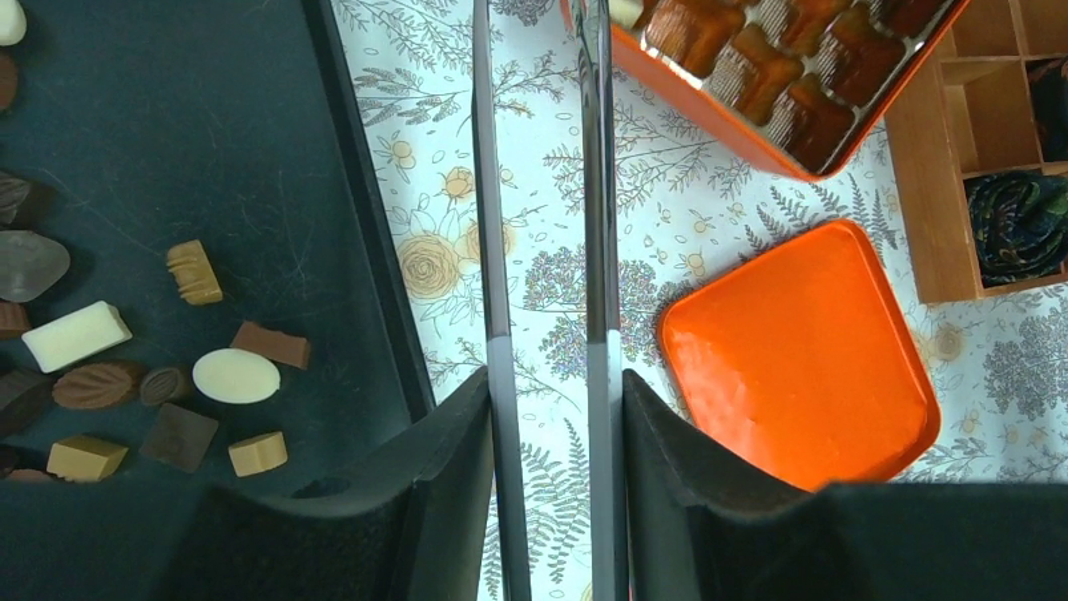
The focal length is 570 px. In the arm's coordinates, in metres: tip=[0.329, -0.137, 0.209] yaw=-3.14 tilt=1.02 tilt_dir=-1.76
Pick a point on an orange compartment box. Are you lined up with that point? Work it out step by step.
Orange compartment box: pixel (785, 71)
Spot straight below the gripper: (558, 379)
Error right in the image ≈ 0.168 m
Error up in the image ≈ 0.175 m
Image right, in the arm's axes = (cos(yaw), sin(yaw)) = (cos(-3.14), sin(-3.14)) = (-1.000, -0.002)
Image up, in the arm's axes = (-sin(yaw), cos(yaw)) = (0.002, -1.000)
Move = error right × image right + error up × image up = 0.168 × (-1.000, -0.002) + 0.175 × (0.002, -1.000) = (-0.168, -0.175) m
Target = tip + move = (0.329, -0.137) + (-0.168, -0.175) = (0.161, -0.312) m
Length of the move = √((-0.168)² + (-0.175)²) = 0.243 m
Lined up (within 0.02 m)? 0.243 ≥ 0.02, so no
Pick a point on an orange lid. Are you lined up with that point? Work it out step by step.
Orange lid: pixel (797, 366)
Spot straight below the gripper: (558, 379)
Error right in the image ≈ 0.232 m
Error up in the image ≈ 0.007 m
Image right, in the arm's axes = (cos(yaw), sin(yaw)) = (cos(-3.14), sin(-3.14)) = (-1.000, -0.002)
Image up, in the arm's axes = (-sin(yaw), cos(yaw)) = (0.002, -1.000)
Move = error right × image right + error up × image up = 0.232 × (-1.000, -0.002) + 0.007 × (0.002, -1.000) = (-0.232, -0.007) m
Target = tip + move = (0.329, -0.137) + (-0.232, -0.007) = (0.097, -0.144) m
Length of the move = √((-0.232)² + (-0.007)²) = 0.232 m
Lined up (within 0.02 m)? 0.232 ≥ 0.02, so no
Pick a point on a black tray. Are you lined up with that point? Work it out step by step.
Black tray: pixel (181, 124)
Spot straight below the gripper: (558, 379)
Error right in the image ≈ -0.157 m
Error up in the image ≈ 0.134 m
Image right, in the arm's axes = (cos(yaw), sin(yaw)) = (cos(-3.14), sin(-3.14)) = (-1.000, -0.002)
Image up, in the arm's axes = (-sin(yaw), cos(yaw)) = (0.002, -1.000)
Move = error right × image right + error up × image up = -0.157 × (-1.000, -0.002) + 0.134 × (0.002, -1.000) = (0.157, -0.134) m
Target = tip + move = (0.329, -0.137) + (0.157, -0.134) = (0.486, -0.271) m
Length of the move = √(0.157² + (-0.134)²) = 0.206 m
Lined up (within 0.02 m)? 0.206 ≥ 0.02, so no
